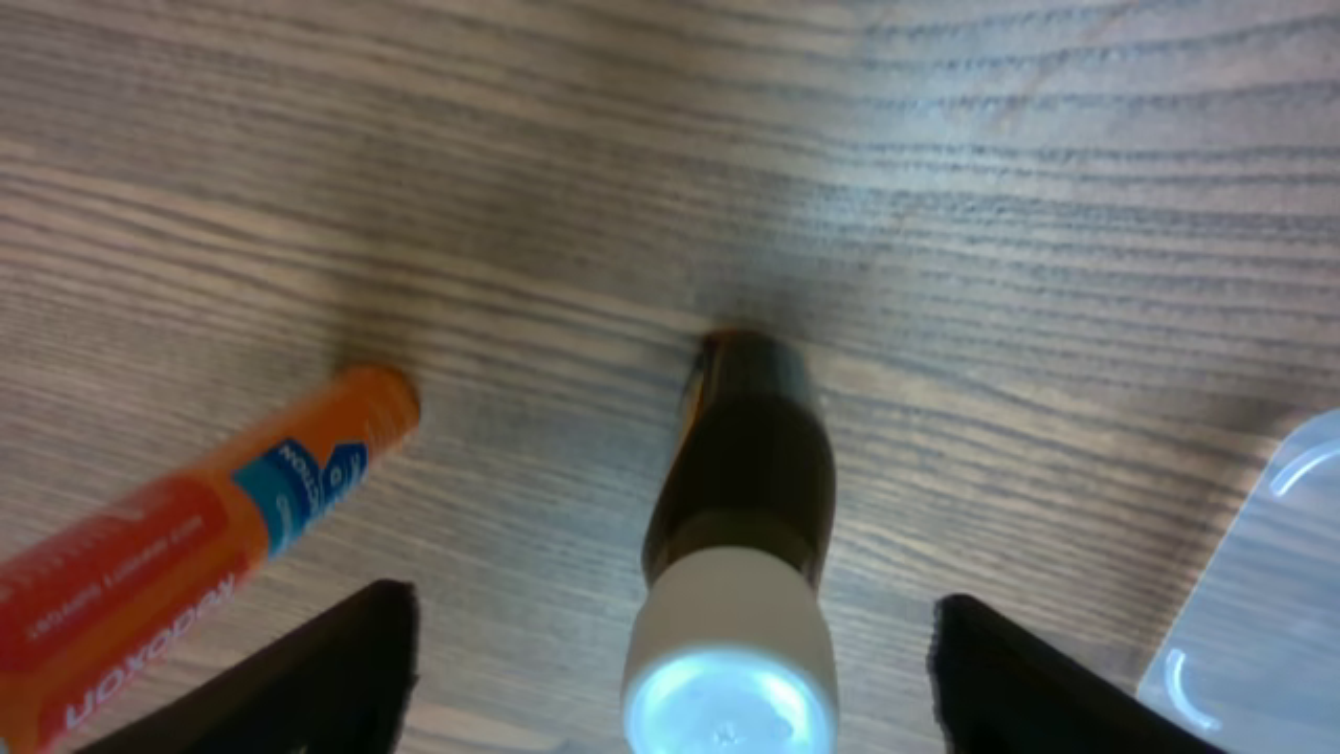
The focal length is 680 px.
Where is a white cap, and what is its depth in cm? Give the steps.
Location: (727, 671)
Edges: (629, 650), (832, 650)
Apparent size = 832 - 629 = 203 px
Actual size: about 2.7 cm
Distance = focal length * actual size / apparent size = 680 * 2.7 / 203 = 9.0 cm
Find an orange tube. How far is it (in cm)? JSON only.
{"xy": [109, 589], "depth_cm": 10.8}
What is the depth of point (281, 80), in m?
0.178
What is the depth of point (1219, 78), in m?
0.154
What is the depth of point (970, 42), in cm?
15.7
